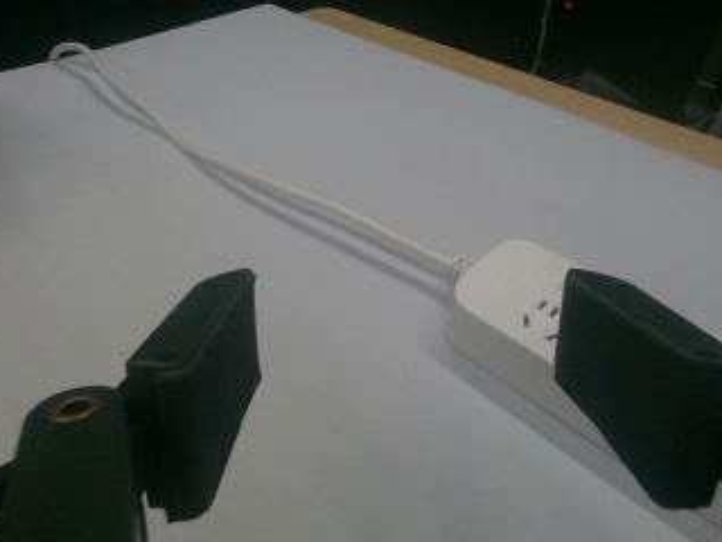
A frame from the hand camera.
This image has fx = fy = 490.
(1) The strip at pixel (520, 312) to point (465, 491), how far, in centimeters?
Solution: 8.2 cm
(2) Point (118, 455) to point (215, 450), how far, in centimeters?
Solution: 2.1 cm
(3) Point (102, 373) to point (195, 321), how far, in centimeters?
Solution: 19.3 cm
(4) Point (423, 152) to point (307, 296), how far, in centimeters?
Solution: 17.3 cm
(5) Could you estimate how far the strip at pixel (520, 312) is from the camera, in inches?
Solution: 9.0 in
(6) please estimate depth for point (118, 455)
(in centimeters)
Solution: 5.5 cm
